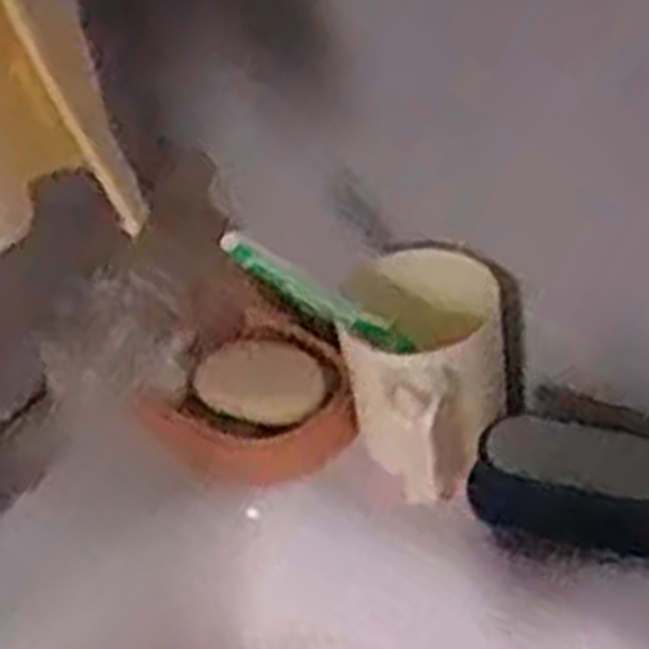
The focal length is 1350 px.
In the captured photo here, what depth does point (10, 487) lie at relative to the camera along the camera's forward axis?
2.421ft

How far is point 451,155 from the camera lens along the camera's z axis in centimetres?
74.9

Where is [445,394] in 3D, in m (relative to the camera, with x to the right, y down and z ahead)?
(0.058, 0.033, 0.638)

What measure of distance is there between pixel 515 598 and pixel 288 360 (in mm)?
189

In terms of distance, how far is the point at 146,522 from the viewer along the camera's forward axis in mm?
737

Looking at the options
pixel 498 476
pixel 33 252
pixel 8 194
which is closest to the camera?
pixel 8 194

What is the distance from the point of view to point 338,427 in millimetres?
711

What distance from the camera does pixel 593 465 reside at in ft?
2.100

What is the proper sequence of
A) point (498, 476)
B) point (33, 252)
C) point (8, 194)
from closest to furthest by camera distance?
point (8, 194) < point (498, 476) < point (33, 252)

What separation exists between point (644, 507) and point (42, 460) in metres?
0.322

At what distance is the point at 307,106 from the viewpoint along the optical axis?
739mm

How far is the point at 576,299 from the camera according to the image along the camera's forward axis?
0.794 m

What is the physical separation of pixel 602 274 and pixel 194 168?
239 millimetres

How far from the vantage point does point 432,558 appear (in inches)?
26.50

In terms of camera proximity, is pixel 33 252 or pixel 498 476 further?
pixel 33 252

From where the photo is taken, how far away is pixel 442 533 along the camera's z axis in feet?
2.180

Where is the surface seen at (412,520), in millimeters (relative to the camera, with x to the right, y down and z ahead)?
(44, 98, 669)

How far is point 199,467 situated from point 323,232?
0.159m

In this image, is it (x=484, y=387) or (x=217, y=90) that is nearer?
(x=484, y=387)

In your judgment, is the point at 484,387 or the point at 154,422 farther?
the point at 154,422

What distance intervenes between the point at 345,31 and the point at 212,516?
265 mm

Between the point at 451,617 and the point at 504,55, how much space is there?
0.285m

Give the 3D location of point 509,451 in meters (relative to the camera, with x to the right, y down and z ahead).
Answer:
(0.089, 0.061, 0.645)
